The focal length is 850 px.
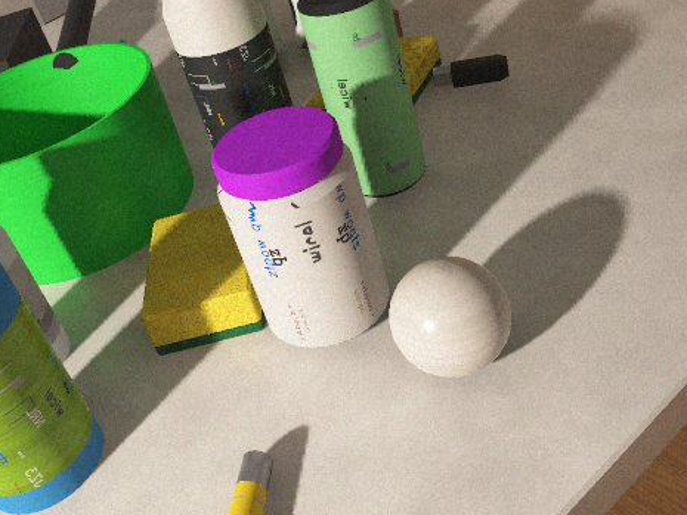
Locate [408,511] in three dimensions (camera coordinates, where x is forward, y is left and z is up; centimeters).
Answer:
(36.1, -2.7, -10.6)

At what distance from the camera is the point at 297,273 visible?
41.1 centimetres

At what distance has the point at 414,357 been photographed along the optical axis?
0.39 meters

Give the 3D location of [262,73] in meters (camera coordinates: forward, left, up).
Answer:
(0.516, 0.050, 0.114)

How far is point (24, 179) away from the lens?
0.50 metres

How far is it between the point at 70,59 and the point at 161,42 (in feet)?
0.78

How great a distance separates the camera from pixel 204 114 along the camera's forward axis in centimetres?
53.4

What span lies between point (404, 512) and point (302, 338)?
0.369ft

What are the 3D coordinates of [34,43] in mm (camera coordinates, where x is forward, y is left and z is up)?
(796, 299, 207)

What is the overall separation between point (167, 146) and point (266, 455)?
0.26 meters

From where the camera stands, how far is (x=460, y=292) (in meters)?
0.38

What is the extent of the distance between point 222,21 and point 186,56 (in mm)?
35

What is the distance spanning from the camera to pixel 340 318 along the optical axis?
0.43 metres

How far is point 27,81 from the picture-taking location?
0.63m

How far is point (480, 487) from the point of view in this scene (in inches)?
14.26

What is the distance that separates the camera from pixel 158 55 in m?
0.83

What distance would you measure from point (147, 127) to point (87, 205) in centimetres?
6.4
